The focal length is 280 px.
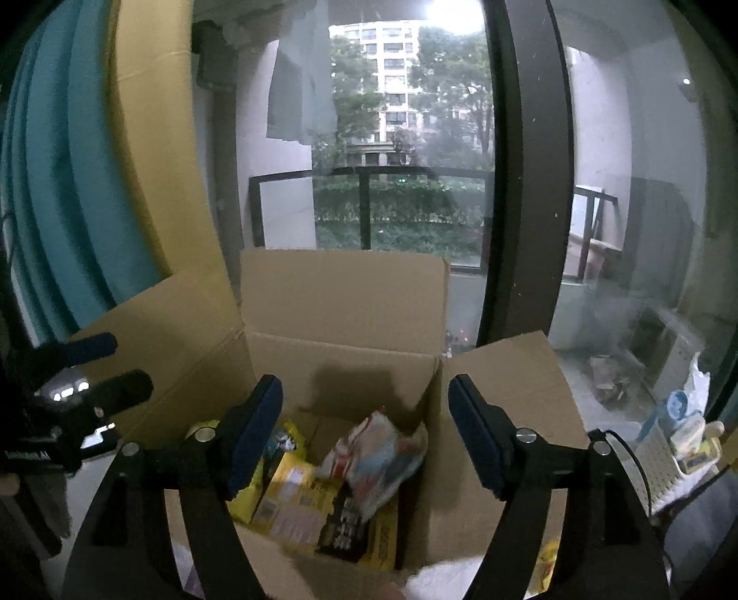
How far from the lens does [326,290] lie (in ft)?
1.065

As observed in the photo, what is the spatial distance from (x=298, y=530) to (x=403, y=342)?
0.233 metres

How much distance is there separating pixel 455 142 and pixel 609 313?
1.001ft

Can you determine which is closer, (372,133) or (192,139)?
(192,139)

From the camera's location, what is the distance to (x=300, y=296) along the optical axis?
33.5 centimetres

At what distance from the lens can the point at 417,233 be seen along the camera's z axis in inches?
12.83

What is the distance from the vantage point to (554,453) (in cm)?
6.2

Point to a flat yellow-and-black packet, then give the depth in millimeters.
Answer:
(365,531), 204 millimeters

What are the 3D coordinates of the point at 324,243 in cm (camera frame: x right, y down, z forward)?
(-5.1, -7.5, 35.6)

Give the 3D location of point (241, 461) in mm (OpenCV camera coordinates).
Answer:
(-36, 47, 69)

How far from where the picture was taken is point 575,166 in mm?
199

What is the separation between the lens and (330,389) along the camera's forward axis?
362 mm

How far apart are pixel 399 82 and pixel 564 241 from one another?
9.86 inches

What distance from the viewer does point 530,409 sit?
178 mm

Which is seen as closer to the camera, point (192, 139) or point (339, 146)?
point (192, 139)

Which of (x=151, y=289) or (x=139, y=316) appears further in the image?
(x=151, y=289)

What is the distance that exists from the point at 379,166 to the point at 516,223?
6.52 inches

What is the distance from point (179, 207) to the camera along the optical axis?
26.0 centimetres
